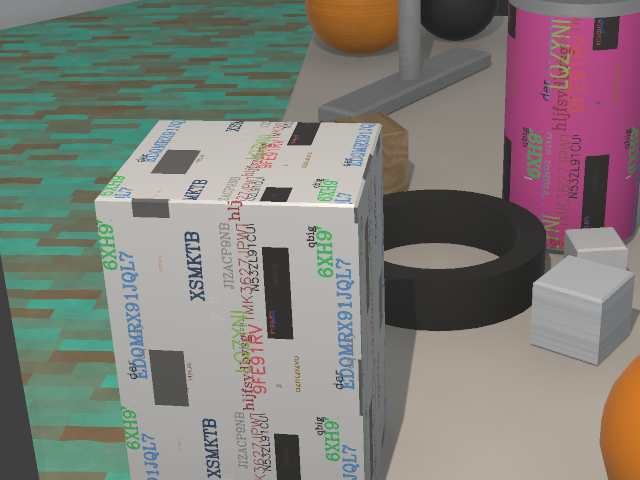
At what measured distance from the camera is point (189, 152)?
36.5 centimetres

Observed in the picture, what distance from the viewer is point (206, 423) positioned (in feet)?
1.190

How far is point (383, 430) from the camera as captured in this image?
0.423 m

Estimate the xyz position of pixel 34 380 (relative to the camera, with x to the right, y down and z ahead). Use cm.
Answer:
(-44.6, 22.0, 181.3)

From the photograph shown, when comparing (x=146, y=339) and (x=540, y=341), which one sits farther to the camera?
(x=540, y=341)

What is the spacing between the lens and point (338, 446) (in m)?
0.359

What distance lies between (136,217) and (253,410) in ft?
0.234

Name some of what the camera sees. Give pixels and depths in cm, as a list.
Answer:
- box (249, 300): 34.1 cm

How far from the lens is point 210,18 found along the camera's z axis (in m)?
3.801

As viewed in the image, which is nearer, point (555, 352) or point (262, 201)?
point (262, 201)

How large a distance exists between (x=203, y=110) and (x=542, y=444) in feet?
8.532

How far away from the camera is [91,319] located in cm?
198.5

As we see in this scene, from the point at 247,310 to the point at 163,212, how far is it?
0.126 ft

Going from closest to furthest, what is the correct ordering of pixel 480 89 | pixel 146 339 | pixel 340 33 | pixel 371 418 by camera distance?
1. pixel 146 339
2. pixel 371 418
3. pixel 480 89
4. pixel 340 33

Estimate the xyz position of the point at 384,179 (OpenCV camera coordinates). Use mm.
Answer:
(35, -33, 629)

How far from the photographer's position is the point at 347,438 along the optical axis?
357 millimetres

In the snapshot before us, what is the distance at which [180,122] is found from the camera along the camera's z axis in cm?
39.1

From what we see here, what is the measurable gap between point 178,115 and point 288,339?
103.71 inches
